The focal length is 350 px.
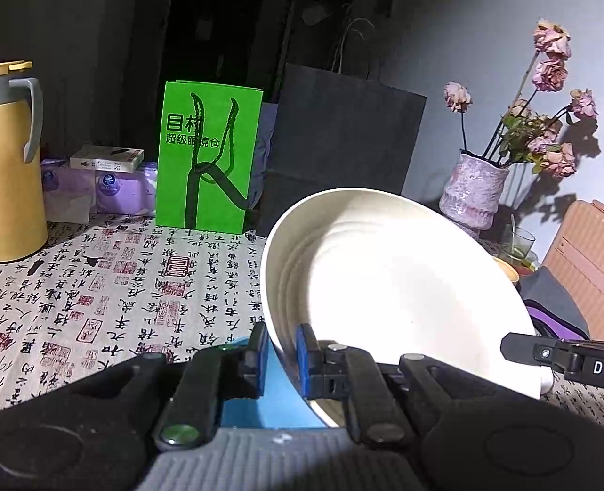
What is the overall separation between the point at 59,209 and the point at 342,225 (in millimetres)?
595

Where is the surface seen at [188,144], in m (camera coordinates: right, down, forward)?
(-0.203, -0.182, 0.593)

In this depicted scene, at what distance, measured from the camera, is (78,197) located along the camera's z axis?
0.584 m

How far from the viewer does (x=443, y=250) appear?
25.9 cm

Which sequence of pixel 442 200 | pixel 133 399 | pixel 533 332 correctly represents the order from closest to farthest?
pixel 133 399, pixel 533 332, pixel 442 200

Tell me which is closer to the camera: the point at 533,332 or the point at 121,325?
the point at 533,332

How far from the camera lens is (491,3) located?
104.7cm

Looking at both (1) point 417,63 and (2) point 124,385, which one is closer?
(2) point 124,385

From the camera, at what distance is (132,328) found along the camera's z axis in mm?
403

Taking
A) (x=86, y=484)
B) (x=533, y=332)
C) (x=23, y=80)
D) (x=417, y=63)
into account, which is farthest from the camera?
(x=417, y=63)

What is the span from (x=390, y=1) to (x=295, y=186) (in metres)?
2.157

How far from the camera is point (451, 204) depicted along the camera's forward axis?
0.750m

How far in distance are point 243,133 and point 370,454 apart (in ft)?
1.988

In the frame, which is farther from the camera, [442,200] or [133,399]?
[442,200]

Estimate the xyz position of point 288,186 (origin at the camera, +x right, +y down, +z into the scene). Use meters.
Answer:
(-0.024, -0.110, 0.656)

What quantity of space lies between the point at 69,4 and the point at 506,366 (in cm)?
315.7

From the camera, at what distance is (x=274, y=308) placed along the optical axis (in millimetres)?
169

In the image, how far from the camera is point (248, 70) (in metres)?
4.016

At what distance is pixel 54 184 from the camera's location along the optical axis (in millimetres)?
568

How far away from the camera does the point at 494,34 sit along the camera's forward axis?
3.502 ft

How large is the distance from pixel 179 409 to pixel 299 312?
5.09 inches

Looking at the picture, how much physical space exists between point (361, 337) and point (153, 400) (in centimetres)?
14.7

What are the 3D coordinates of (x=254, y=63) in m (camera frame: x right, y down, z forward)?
(-0.557, -2.238, 3.890)
